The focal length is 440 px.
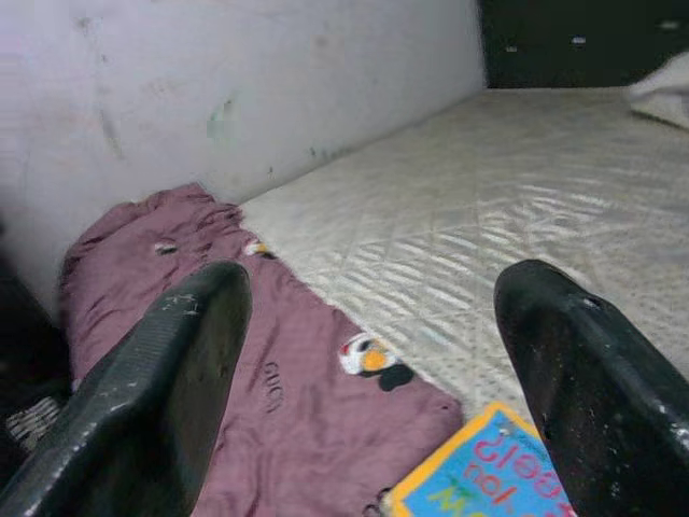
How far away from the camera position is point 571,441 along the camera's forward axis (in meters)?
0.073

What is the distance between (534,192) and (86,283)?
1064mm

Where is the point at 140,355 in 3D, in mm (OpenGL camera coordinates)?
(-29, -14, -62)

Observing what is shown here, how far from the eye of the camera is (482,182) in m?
1.089

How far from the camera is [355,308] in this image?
2.579 ft

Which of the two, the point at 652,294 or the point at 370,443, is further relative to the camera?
the point at 652,294

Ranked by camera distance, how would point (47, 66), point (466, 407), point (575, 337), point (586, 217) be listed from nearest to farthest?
point (575, 337) → point (466, 407) → point (586, 217) → point (47, 66)

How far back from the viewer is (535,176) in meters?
1.038

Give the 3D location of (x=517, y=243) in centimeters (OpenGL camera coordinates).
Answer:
(31.7, 2.7, -82.0)

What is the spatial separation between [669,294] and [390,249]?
484 mm

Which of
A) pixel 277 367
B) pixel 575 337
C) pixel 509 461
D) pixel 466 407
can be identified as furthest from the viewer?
pixel 277 367

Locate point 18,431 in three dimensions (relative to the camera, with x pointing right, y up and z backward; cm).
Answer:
(-70.6, -37.3, -95.1)

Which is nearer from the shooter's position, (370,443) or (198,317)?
(198,317)

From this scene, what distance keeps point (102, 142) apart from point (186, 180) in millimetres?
244

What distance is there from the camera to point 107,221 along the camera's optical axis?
4.003ft

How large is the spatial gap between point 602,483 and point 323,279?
0.840m

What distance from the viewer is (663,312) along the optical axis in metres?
0.589

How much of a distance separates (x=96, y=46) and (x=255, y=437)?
3.654 feet

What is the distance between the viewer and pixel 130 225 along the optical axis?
120.9 centimetres

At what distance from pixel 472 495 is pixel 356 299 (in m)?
0.425

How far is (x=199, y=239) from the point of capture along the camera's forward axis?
1.138 metres

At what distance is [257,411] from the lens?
619 millimetres

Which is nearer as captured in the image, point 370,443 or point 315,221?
point 370,443
